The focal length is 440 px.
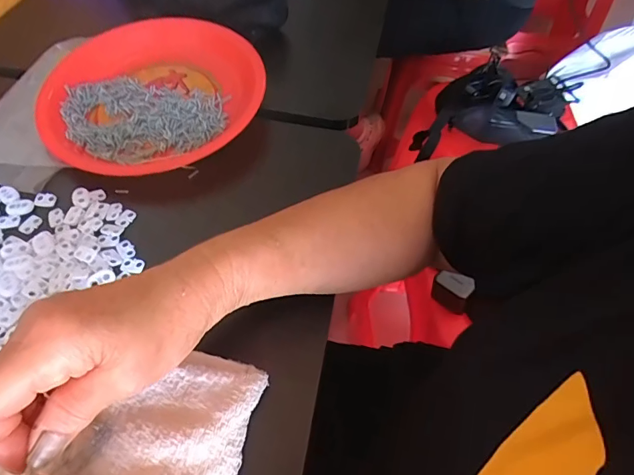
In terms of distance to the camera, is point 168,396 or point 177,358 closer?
point 177,358

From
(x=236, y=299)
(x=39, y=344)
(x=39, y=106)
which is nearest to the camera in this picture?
(x=39, y=344)

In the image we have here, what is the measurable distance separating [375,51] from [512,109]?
341mm

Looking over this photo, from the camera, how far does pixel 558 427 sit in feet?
0.68

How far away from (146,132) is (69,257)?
14.9 centimetres

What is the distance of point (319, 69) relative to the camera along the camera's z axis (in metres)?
1.15

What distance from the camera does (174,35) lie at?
18.79 inches

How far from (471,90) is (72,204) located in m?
0.78

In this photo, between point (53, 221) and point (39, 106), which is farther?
point (39, 106)

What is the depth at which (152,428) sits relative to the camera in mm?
271

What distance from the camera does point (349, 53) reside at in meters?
1.04

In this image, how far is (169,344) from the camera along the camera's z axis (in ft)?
0.74

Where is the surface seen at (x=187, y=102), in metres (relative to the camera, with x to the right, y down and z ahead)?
(-0.136, -0.142, 0.453)

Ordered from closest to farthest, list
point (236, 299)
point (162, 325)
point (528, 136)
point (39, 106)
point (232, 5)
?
point (162, 325)
point (236, 299)
point (39, 106)
point (232, 5)
point (528, 136)

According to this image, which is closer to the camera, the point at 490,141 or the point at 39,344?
the point at 39,344

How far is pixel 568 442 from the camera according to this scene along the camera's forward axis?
20.0cm

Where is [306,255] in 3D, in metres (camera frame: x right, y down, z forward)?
(-0.007, 0.012, 0.288)

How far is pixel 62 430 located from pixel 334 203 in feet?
0.71

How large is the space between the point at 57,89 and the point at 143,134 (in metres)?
0.12

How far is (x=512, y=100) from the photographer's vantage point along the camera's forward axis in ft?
2.83

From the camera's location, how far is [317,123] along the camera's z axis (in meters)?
0.47

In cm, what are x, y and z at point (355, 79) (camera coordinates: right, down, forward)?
(10.5, -42.9, 117.7)

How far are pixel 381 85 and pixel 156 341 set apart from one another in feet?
3.69
